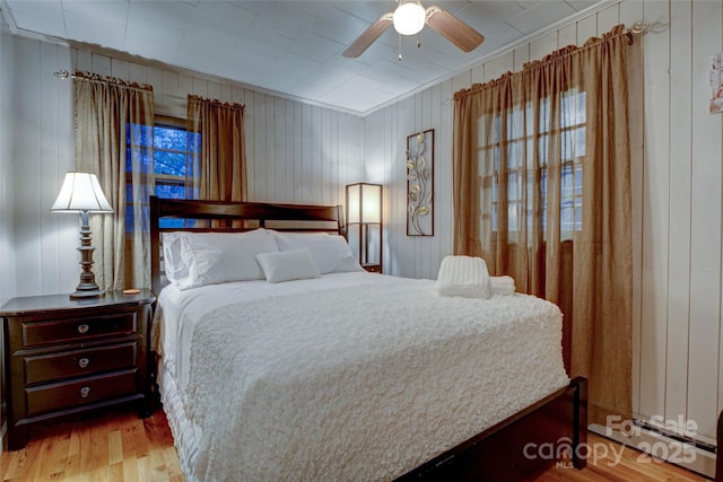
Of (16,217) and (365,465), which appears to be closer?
(365,465)

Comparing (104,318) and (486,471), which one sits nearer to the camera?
(486,471)

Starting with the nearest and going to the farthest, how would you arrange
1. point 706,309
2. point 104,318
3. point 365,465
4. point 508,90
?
point 365,465 → point 706,309 → point 104,318 → point 508,90

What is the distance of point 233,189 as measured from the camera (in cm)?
329

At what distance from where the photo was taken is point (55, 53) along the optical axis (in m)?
2.62

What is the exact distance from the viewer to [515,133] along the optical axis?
2688mm

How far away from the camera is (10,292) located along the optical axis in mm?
2336

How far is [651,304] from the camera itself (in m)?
2.06

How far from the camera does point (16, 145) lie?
8.13ft

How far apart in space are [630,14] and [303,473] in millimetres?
2865

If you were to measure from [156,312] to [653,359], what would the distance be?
123 inches

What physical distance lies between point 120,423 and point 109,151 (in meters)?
1.93

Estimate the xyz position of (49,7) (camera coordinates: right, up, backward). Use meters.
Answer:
(-1.94, 1.45, -2.24)

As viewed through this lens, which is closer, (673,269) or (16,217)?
(673,269)

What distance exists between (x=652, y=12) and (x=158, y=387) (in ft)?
12.4

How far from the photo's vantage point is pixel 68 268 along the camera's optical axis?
2668 mm

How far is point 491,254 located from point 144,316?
253cm

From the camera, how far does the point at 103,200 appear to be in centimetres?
246

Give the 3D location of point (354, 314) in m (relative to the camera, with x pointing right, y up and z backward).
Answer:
(-0.03, -0.31, -1.53)

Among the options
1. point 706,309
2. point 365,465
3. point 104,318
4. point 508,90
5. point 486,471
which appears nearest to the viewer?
point 365,465

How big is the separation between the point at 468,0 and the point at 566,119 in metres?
0.98

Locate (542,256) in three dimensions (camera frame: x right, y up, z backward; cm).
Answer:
(127, -11, -251)

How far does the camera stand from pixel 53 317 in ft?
6.82
